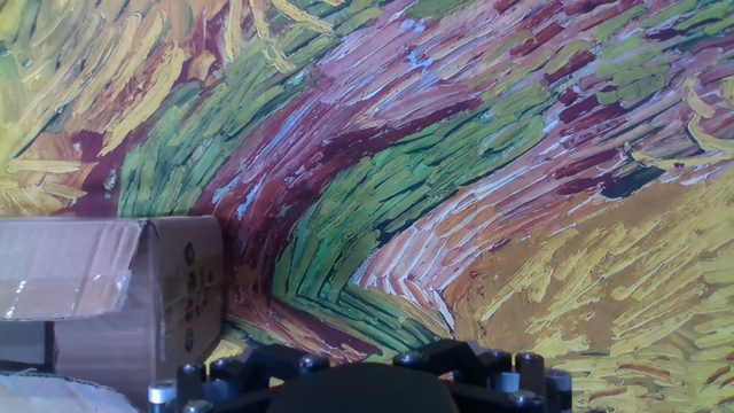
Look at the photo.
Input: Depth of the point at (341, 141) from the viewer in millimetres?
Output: Approximately 423 mm
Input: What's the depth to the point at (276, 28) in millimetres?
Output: Approximately 422 mm
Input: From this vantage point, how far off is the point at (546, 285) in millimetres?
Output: Approximately 427 mm
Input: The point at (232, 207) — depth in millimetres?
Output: Approximately 421 mm
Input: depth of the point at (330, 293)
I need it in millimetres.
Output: Approximately 423 mm
